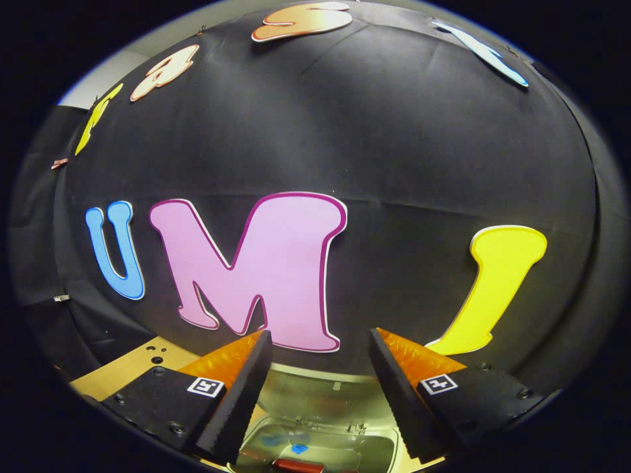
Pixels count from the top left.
* **pixel 376,263 camera depth:** 25.3 cm.
* **nearer to lens (pixel 445,124 / pixel 149,251):** Pixel 445,124.
* **pixel 284,345 depth from viewpoint:** 32.4 cm.
* **range pixel 468,147 to pixel 376,263:** 21.3 cm.
* **depth reading for pixel 468,147:** 18.8 cm.
